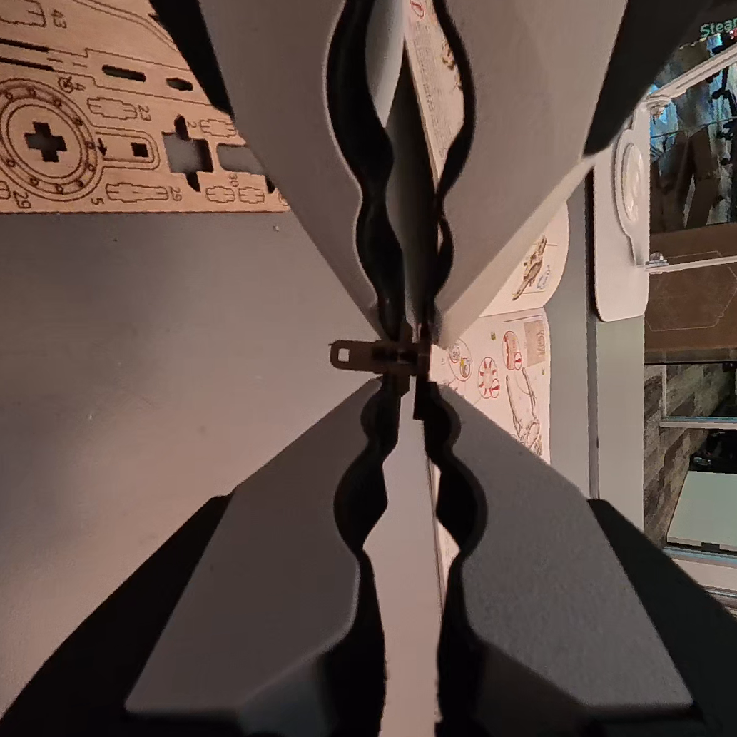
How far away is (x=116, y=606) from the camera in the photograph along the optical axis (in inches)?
3.01

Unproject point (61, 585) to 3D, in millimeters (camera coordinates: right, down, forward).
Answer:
(-74, 55, 143)

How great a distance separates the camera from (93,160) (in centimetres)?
15.4

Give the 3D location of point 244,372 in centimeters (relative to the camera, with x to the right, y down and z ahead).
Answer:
(-3.8, 0.3, 18.8)

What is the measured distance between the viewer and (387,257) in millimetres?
129

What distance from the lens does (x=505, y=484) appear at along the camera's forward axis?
0.308 ft

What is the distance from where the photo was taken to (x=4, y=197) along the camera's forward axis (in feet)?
0.46

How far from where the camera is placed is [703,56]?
142.94 inches

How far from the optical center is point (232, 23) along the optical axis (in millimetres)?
96

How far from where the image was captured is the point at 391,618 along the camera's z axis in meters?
0.24

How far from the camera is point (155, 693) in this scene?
6.4cm

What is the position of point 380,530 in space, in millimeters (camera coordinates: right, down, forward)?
(6, 71, 237)
